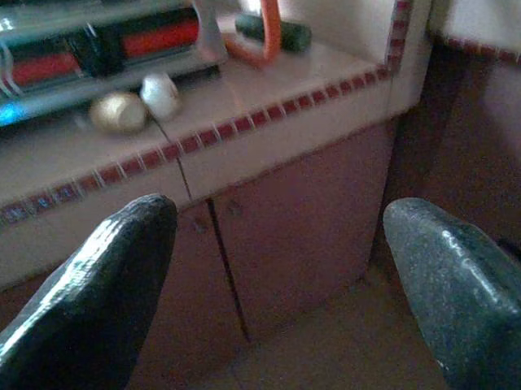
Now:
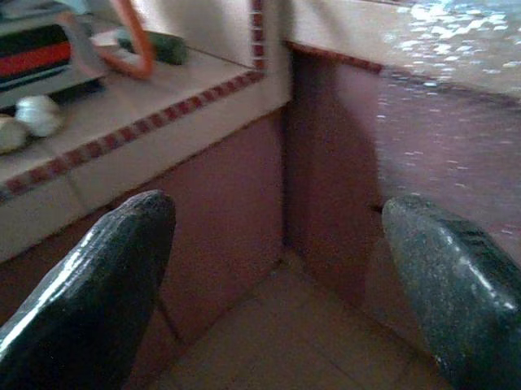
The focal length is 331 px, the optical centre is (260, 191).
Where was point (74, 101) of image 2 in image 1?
[191, 85]
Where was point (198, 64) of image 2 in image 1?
[320, 56]
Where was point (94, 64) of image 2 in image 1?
[217, 49]
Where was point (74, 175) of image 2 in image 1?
[185, 163]
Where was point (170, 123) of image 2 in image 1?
[287, 118]
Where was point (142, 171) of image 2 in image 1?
[250, 167]
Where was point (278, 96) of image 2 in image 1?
[407, 97]
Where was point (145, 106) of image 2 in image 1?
[262, 96]
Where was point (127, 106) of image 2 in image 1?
[243, 94]
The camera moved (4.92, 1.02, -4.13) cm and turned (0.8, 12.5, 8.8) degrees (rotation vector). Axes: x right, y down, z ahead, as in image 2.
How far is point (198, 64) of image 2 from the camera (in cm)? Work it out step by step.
Match in image 1: (320, 56)
Lens distortion: small
Corrected for the turn = (320, 56) rotated by (-0.8, -12.5, -8.8) degrees = (227, 61)
Shift in x = 227 - 198 = 29 px
Pixels from centre = 227 - 260 = -33 px
Depth = (focal length · move right - pixels from centre · move ahead) / shift = (331 · 4.92 - (-33) · (-4.13)) / 29 = (1628.52 - 136.29) / 29 = 1492.23 / 29 = 51.5 cm
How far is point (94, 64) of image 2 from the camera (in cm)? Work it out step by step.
Match in image 1: (217, 49)
Lens distortion: small
Corrected for the turn = (217, 49) rotated by (-0.8, -12.5, -8.8) degrees = (118, 60)
Shift in x = 118 - 94 = 24 px
Pixels from centre = 118 - 260 = -142 px
Depth = (focal length · move right - pixels from centre · move ahead) / shift = (331 · 4.92 - (-142) · (-4.13)) / 24 = (1628.52 - 586.46) / 24 = 1042.06 / 24 = 43.4 cm
